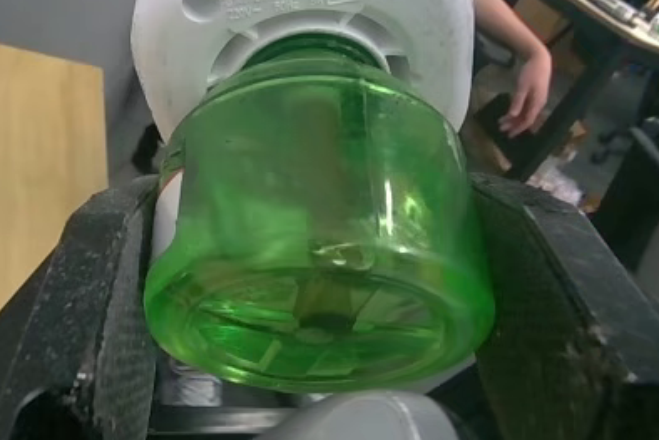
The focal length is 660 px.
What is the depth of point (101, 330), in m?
0.063
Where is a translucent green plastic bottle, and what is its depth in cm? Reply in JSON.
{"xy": [321, 266], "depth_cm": 6.8}
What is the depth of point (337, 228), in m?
0.069
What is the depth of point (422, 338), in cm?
7.9
